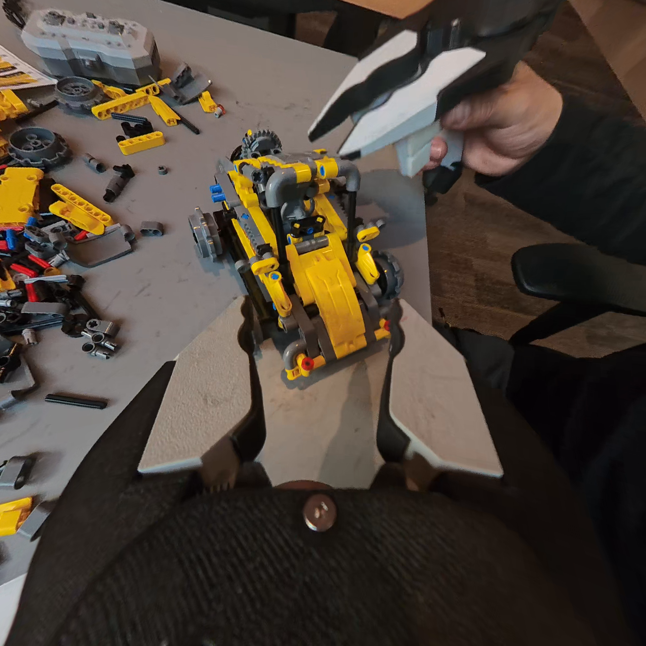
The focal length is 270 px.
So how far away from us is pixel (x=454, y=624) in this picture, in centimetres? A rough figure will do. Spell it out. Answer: Four centimetres.
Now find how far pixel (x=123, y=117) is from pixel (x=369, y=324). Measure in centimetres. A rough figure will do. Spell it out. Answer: Thirty-one centimetres.
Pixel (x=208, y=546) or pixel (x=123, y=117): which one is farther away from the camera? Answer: Pixel (x=123, y=117).
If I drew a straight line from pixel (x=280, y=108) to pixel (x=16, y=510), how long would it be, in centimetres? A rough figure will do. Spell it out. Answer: Forty centimetres.
